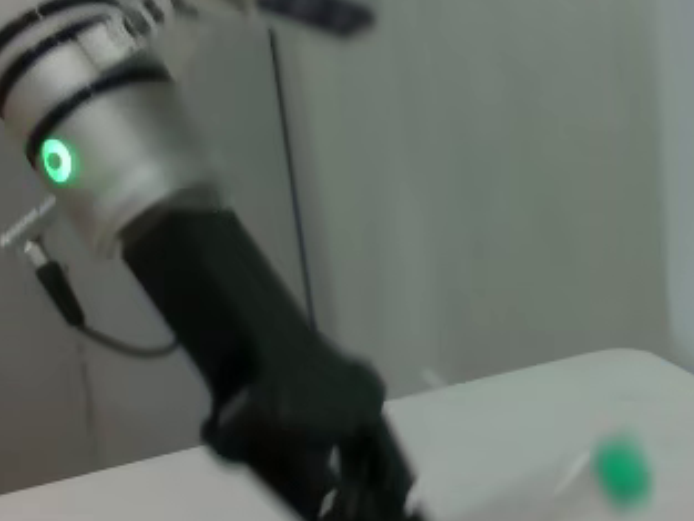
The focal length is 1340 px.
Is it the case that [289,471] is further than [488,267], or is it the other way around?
[488,267]

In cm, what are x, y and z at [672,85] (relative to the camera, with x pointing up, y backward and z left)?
(10.5, -79.2, -19.6)

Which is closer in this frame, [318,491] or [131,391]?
[318,491]

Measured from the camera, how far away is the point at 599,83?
1.135 meters

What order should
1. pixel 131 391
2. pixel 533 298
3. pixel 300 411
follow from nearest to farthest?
1. pixel 300 411
2. pixel 533 298
3. pixel 131 391

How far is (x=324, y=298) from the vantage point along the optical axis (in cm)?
188.3

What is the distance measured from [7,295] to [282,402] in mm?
1407

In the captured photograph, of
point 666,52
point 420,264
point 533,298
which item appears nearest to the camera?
point 666,52

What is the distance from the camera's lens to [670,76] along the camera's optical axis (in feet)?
2.600

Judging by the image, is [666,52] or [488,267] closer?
[666,52]

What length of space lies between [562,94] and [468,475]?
1.875ft

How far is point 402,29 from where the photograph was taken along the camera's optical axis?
147.8 cm

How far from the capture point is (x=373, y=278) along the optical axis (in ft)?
5.583

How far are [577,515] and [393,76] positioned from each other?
37.02 inches

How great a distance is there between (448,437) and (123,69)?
0.330 meters

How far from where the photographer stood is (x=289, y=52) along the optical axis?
181.5cm

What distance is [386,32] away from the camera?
1515 millimetres

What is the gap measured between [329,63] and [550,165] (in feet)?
1.723

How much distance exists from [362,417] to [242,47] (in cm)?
139.2

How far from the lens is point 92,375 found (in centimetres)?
186.2

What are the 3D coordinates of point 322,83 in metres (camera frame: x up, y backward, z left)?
(0.228, -1.727, 0.031)

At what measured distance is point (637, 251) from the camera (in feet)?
3.693

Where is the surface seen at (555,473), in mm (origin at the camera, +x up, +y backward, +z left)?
(-111, -697, -109)
